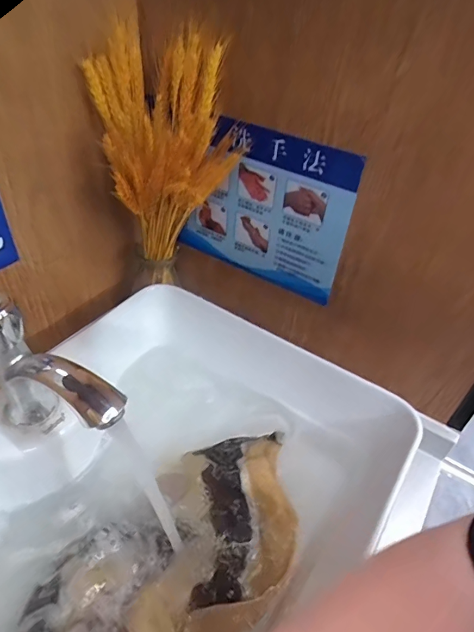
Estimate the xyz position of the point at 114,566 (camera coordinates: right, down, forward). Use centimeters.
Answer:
(-11.0, 22.5, 38.4)

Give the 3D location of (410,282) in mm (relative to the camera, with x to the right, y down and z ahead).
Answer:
(196, -38, 483)

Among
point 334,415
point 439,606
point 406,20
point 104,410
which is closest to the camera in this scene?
point 439,606

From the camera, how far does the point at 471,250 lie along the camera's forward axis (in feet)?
1.380

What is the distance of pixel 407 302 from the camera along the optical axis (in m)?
0.500

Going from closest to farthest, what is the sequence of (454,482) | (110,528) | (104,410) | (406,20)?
(104,410), (406,20), (110,528), (454,482)

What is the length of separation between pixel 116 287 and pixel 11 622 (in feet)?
1.401

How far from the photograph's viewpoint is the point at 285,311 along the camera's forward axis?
1.991ft

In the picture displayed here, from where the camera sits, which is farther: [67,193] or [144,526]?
[67,193]

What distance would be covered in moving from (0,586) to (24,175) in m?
0.390

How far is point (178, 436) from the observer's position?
1.714ft

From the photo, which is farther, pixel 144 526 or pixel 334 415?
pixel 334 415

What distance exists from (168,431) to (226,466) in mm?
100

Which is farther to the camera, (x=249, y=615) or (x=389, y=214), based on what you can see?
(x=389, y=214)

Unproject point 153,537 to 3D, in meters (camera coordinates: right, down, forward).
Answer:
(-0.079, 0.209, 0.404)

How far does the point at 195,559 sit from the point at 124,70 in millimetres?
506

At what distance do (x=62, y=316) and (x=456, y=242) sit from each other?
19.44 inches

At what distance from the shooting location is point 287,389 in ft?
1.709

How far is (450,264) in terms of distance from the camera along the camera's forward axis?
17.47 inches

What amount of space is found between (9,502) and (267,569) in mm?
254

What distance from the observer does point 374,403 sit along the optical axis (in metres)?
0.473

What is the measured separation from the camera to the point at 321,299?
1.823 feet

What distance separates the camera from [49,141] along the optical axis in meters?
0.462
